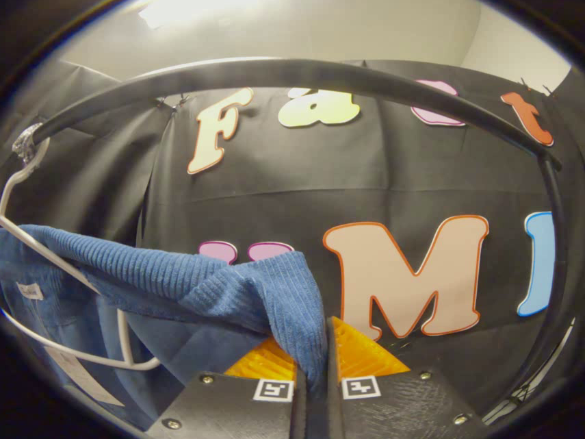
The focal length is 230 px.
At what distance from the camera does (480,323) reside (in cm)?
28.1

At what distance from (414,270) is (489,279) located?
19.2 cm

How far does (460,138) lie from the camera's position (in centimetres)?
41.2

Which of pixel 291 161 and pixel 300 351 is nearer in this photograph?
pixel 300 351

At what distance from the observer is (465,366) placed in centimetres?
25.2

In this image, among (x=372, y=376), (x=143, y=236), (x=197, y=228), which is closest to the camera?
(x=372, y=376)

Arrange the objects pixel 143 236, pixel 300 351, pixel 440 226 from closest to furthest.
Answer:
pixel 300 351
pixel 440 226
pixel 143 236

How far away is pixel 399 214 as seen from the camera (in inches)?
15.56

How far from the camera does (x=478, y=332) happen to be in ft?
0.905

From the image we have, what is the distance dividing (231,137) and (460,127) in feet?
2.265

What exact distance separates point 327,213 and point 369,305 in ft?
0.752

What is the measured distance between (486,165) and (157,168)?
1121 mm

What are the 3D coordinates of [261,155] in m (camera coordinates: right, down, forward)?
(-0.086, -0.197, 0.568)

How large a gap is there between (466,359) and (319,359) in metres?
0.488

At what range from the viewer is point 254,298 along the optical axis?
0.120 m

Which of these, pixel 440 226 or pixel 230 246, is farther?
pixel 230 246

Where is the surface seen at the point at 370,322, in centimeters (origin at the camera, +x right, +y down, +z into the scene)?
(15.2, 23.3, 36.9)

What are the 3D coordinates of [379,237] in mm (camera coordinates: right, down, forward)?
(162, 39, 382)

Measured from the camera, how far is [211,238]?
559 millimetres

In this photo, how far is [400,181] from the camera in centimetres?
42.1

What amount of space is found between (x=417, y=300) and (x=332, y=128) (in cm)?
50.7

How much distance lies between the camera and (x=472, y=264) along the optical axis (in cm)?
31.7

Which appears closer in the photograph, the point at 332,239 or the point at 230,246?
the point at 332,239
